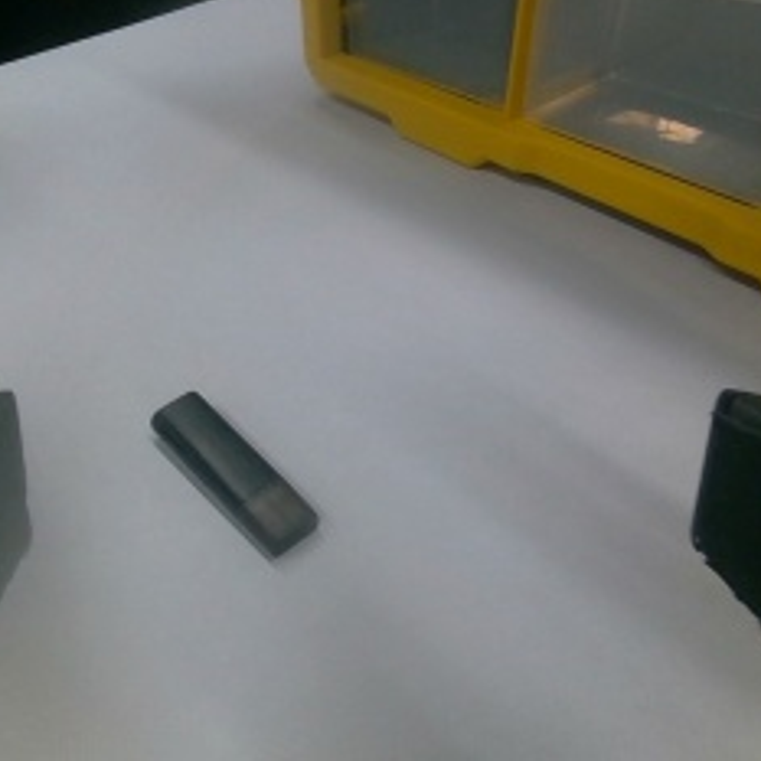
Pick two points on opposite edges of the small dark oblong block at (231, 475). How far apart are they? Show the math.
Actual span ≈ 1.9 cm
Endpoints: (209, 497), (256, 451)
Span in the image = √((256 − 209)² + (497 − 451)²) = 66 px
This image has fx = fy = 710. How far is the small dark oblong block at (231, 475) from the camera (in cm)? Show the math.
Depth = focal length × actual span ÷ span in the image = 710 × 1.9 ÷ 66 = 20.4 cm
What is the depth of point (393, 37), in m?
0.35
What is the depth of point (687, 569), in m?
0.18
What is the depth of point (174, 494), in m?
0.21
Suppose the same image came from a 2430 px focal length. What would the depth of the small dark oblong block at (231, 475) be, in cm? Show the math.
Depth = focal length × actual span ÷ span in the image = 2430 × 1.9 ÷ 66 = 70.0 cm
